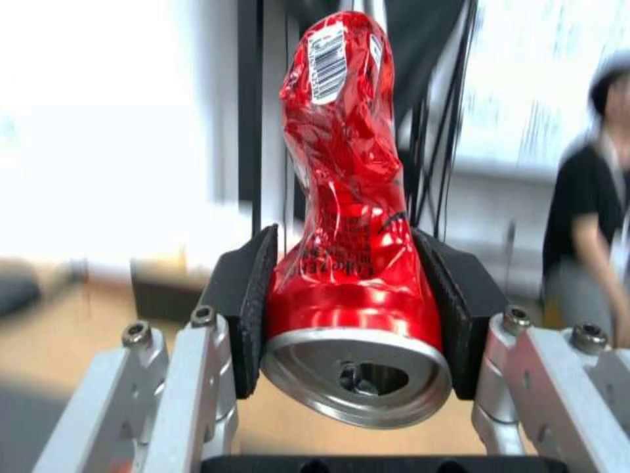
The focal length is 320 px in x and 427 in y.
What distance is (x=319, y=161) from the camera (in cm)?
10.8

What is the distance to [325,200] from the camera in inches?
4.20

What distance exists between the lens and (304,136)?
0.11 m
